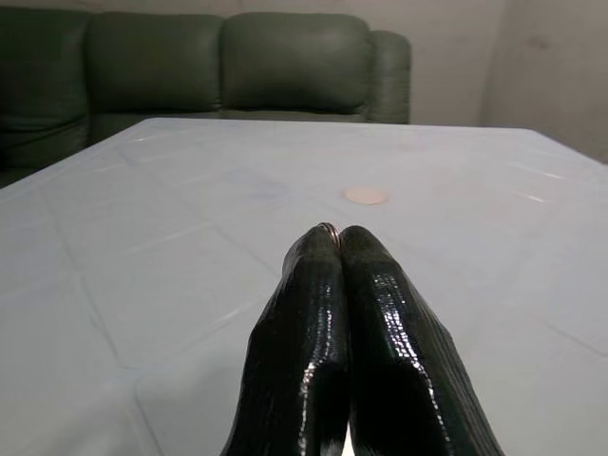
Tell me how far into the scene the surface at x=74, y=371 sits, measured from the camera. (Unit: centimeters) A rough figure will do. 20
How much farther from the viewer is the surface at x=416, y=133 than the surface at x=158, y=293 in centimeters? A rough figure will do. 58
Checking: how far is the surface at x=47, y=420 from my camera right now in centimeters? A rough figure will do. 17
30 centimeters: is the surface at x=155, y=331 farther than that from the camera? No.
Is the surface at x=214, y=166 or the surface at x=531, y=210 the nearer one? surface at x=531, y=210
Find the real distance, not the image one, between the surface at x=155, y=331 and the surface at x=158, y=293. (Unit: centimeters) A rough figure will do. 4
